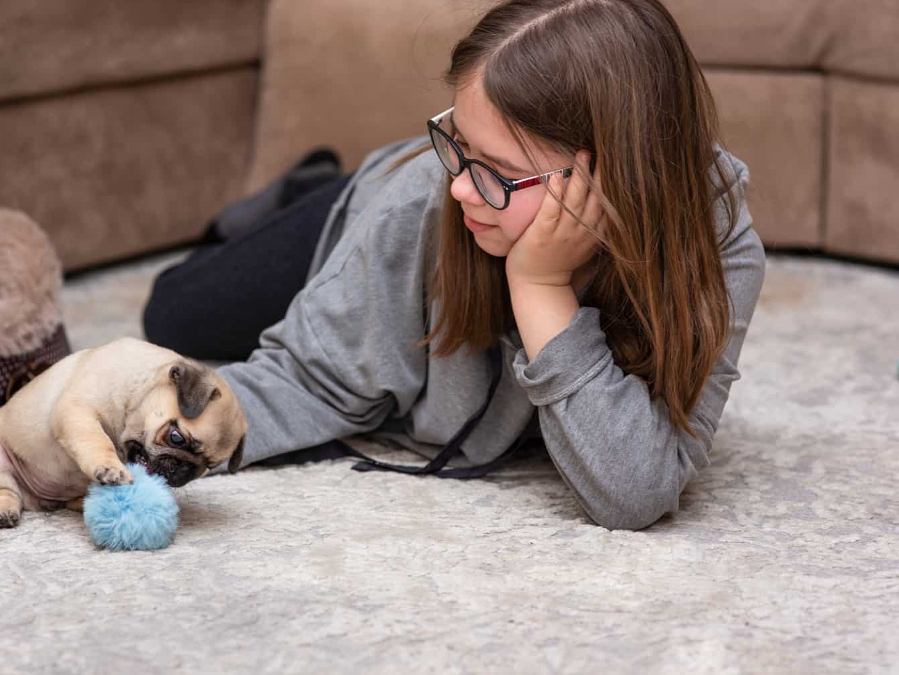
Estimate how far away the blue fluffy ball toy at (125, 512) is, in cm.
217.5
